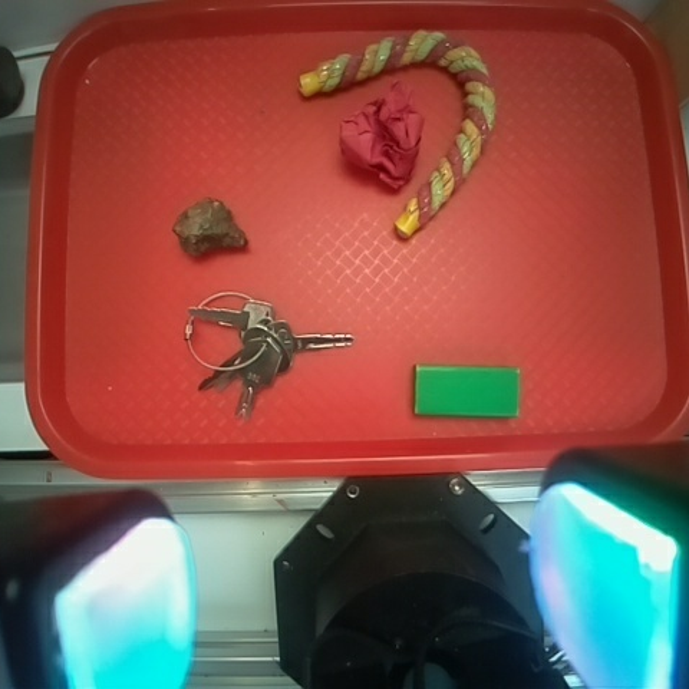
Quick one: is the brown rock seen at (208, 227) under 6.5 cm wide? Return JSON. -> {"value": true}
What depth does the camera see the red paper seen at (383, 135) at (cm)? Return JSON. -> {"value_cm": 26.3}
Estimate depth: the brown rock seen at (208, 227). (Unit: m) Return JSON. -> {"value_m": 0.265}
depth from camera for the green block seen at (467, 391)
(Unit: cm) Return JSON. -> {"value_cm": 27.7}
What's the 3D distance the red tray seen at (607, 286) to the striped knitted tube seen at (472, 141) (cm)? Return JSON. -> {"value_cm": 12.2}
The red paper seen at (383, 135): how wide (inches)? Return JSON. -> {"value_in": 1.8}
